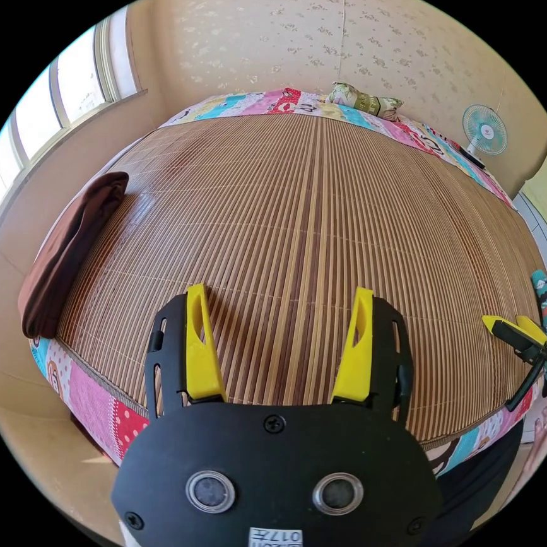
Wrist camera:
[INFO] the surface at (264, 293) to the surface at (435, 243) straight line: 34.5 centimeters
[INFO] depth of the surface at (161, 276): 23.5 centimeters
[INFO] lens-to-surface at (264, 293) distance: 21.3 centimeters
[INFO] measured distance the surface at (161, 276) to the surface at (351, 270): 27.2 centimeters
